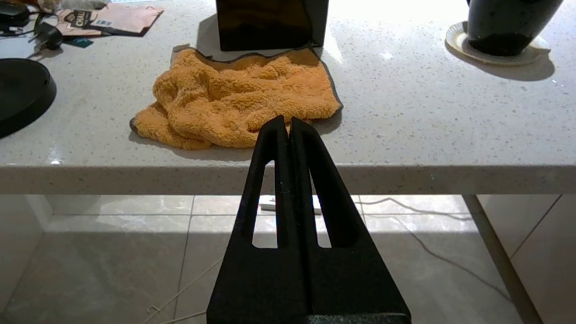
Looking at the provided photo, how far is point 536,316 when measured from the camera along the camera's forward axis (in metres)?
1.242

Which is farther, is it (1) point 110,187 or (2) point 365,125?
(2) point 365,125

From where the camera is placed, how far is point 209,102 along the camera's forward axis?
359 mm

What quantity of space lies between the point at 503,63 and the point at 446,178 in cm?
20.9

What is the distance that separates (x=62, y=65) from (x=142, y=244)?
1.077 m

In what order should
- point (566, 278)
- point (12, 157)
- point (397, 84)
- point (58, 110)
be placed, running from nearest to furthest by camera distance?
point (12, 157) → point (58, 110) → point (397, 84) → point (566, 278)

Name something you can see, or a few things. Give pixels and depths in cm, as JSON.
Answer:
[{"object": "orange cloth", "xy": [237, 101], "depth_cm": 35.1}]

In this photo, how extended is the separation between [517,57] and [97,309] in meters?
1.330

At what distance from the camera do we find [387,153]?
1.144 ft

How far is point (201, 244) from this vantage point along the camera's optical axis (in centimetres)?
140.1

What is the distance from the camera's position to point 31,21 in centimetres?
52.9

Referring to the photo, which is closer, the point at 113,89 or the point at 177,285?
the point at 113,89

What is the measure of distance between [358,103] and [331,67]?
0.250 feet

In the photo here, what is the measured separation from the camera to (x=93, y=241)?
1399 millimetres

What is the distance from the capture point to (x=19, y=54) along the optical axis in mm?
460

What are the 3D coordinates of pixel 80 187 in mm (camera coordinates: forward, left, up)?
(334, 191, -23)

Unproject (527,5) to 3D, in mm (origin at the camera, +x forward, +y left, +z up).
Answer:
(424, -258, 170)

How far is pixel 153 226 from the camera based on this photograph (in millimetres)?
1454
